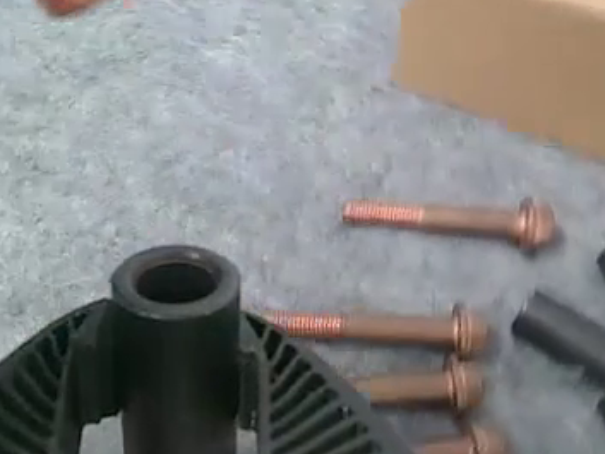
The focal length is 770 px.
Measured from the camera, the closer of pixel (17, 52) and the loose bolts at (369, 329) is the loose bolts at (369, 329).
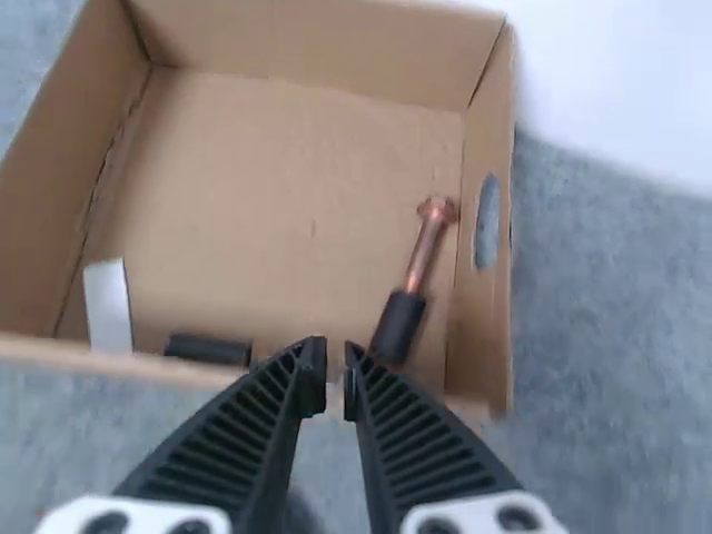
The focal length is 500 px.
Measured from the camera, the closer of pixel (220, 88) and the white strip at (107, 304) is the white strip at (107, 304).
